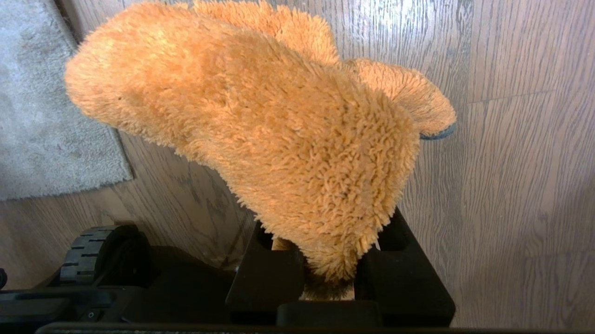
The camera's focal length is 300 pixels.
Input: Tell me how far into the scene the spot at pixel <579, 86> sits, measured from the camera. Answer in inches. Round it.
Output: about 17 in
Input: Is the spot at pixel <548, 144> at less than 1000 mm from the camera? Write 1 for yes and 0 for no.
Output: 1
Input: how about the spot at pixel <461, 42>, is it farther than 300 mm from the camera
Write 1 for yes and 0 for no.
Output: 1
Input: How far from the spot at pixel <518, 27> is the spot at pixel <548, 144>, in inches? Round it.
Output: about 8 in
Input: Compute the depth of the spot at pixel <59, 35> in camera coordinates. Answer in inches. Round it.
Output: about 15 in
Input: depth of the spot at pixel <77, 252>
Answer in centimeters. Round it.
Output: about 43 cm
